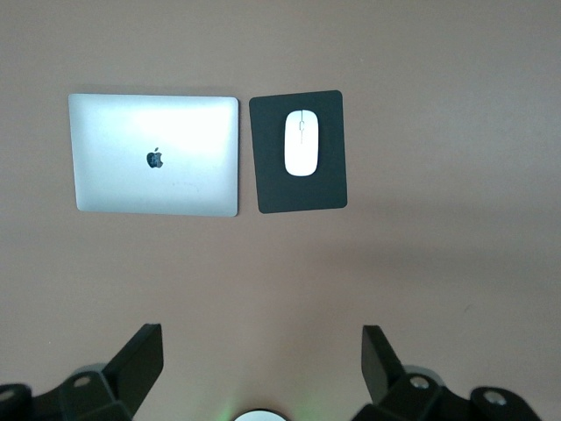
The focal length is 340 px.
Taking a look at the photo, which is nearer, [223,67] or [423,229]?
[223,67]

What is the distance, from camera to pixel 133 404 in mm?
122

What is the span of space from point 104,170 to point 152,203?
0.342 ft

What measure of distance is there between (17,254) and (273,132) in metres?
0.556

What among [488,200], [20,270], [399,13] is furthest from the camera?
[20,270]

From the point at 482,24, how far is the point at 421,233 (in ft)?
1.212

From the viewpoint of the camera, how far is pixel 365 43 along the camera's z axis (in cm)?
57.8

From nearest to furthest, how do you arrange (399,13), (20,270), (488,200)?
(399,13)
(488,200)
(20,270)

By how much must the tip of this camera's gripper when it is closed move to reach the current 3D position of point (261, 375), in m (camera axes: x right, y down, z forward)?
(-0.034, 0.269, 0.530)

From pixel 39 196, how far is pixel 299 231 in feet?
1.637

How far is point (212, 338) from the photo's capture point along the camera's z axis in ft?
2.238

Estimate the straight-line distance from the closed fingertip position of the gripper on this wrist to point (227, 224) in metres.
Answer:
0.487

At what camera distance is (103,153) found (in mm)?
618

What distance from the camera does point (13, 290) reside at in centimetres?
67.5

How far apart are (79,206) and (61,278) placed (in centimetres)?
15.4

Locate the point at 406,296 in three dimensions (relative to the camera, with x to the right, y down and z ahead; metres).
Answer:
(0.238, 0.158, 0.656)

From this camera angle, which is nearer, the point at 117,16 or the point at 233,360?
the point at 117,16

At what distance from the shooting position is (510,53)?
0.574m

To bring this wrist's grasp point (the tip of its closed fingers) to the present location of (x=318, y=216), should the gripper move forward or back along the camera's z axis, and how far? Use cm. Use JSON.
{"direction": "forward", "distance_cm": 46.9}

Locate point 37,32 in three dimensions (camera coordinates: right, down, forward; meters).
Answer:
(-0.429, -0.316, 0.589)

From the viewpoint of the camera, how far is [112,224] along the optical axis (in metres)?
0.645

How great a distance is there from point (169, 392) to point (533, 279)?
2.497 ft

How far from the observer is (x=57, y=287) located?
67.2cm

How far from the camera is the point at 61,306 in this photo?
679 mm

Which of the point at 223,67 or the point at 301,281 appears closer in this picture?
the point at 223,67

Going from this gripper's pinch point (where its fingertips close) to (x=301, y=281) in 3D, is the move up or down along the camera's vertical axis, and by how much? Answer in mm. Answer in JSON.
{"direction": "down", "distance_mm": 67}

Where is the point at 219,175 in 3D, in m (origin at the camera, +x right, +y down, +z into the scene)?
(-0.115, -0.070, 0.616)
